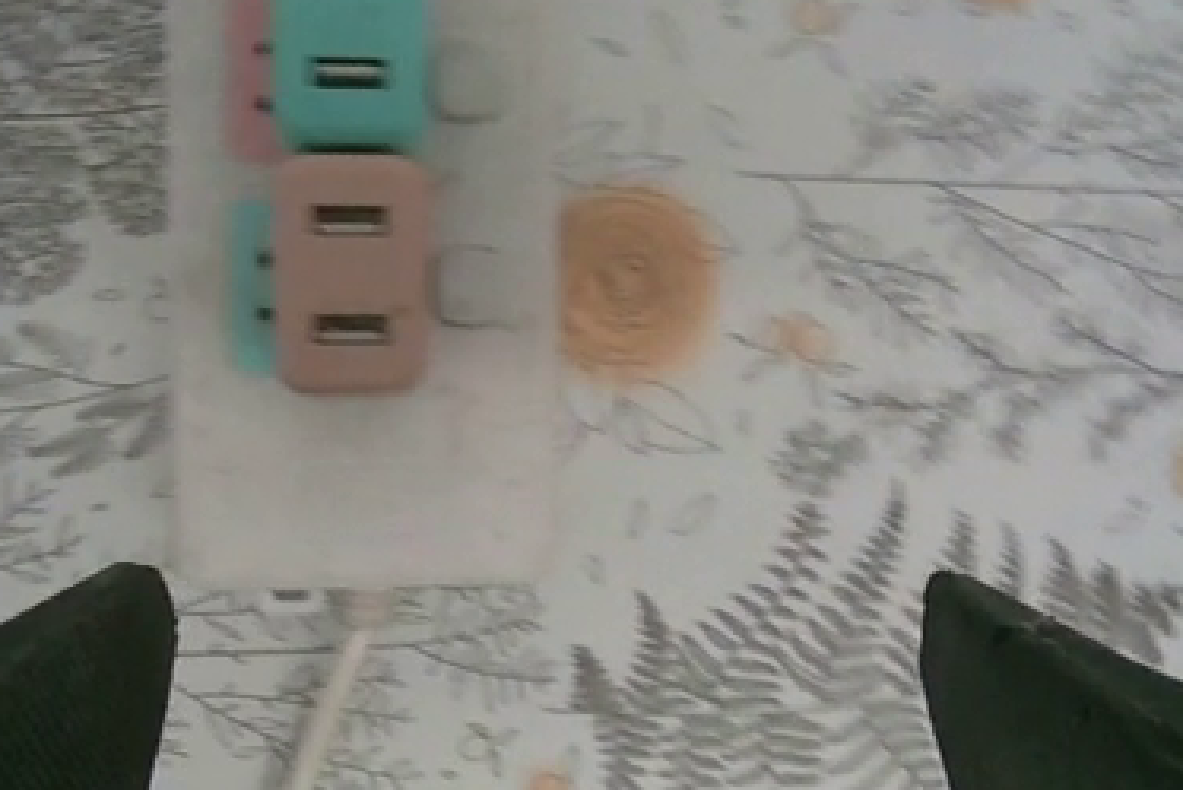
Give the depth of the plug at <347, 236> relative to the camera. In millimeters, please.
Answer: Around 207mm.
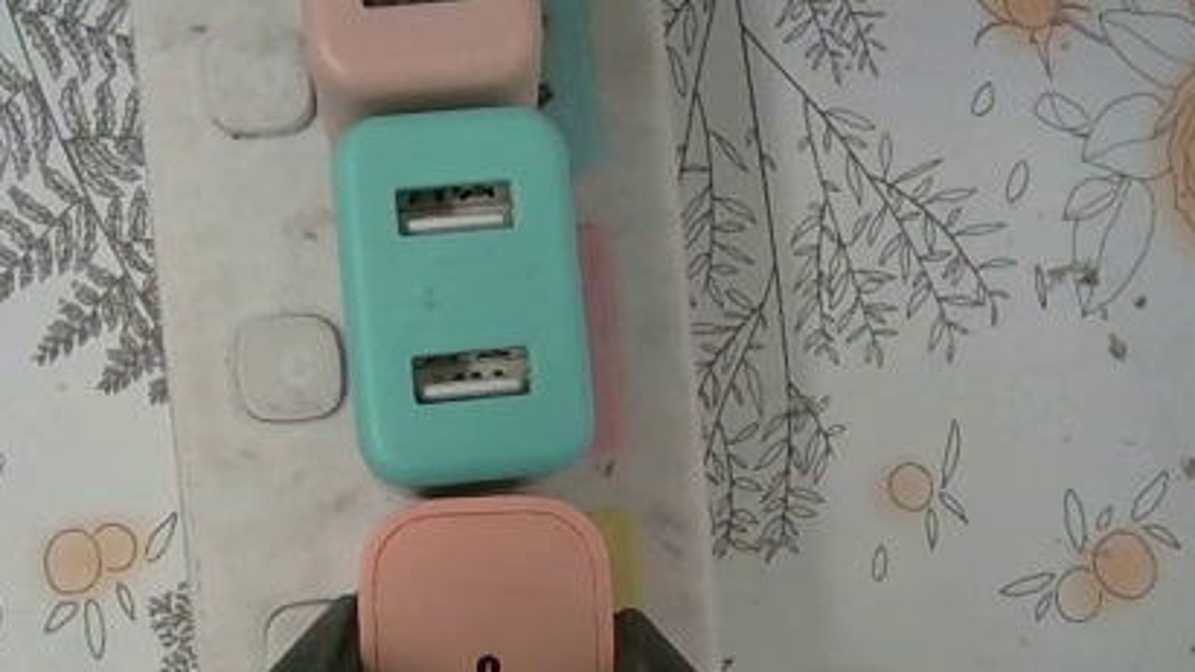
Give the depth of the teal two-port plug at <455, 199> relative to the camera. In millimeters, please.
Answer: Around 123mm.
